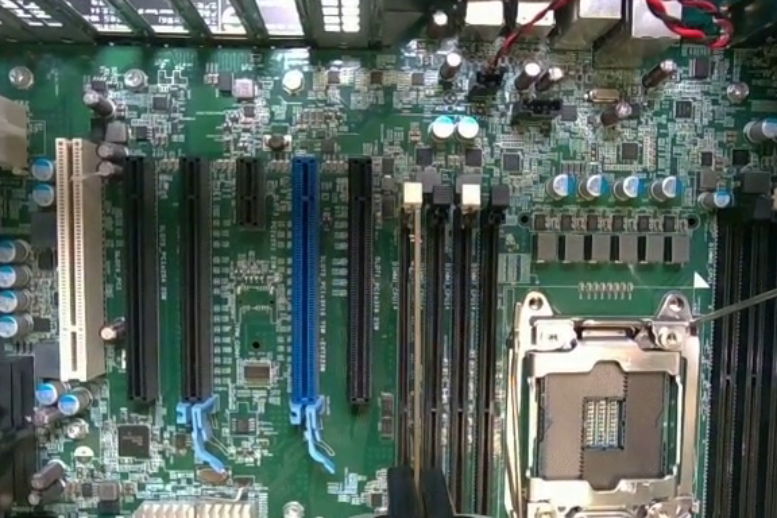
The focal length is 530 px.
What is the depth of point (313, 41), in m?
0.196
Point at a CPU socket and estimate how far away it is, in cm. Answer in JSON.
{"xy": [600, 389], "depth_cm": 20.9}
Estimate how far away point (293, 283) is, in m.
0.199
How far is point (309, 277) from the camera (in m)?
0.198
